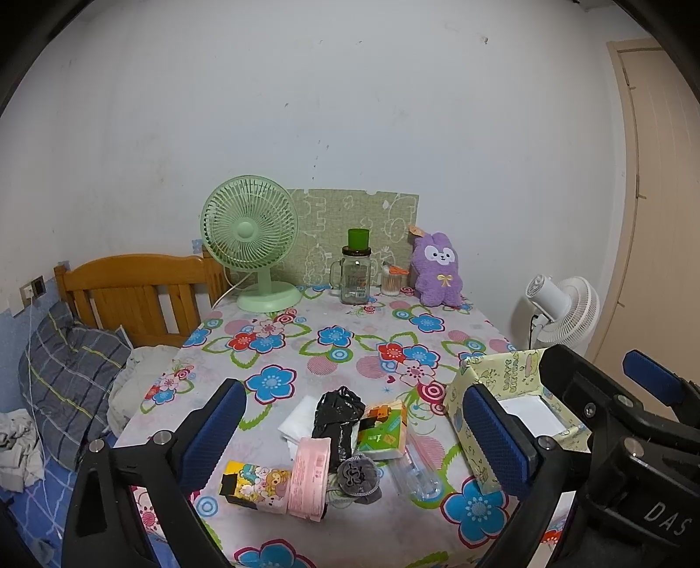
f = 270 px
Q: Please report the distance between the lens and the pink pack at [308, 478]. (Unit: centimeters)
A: 23.3 cm, roughly.
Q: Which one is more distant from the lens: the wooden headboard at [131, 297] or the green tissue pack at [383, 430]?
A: The wooden headboard is further.
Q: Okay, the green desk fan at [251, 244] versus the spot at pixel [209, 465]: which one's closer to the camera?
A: It looks like the spot at pixel [209, 465] is nearer.
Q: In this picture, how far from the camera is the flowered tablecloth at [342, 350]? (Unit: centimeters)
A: That's 50.5 cm.
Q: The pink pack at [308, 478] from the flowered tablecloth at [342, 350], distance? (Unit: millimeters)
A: Straight line: 288 mm.
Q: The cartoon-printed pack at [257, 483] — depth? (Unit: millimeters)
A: 224 mm from the camera.
